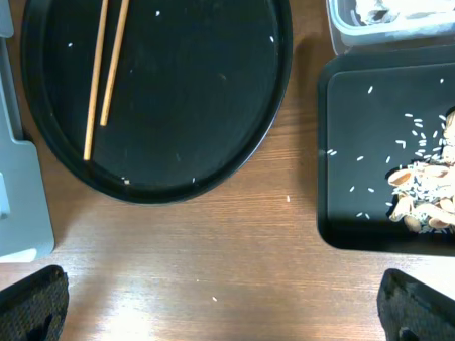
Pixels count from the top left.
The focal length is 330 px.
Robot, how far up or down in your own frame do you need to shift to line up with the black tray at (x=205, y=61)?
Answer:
2.3 centimeters up
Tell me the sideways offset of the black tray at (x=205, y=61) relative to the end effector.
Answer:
2.1 centimeters left
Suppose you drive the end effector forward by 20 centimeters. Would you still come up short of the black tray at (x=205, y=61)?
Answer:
yes
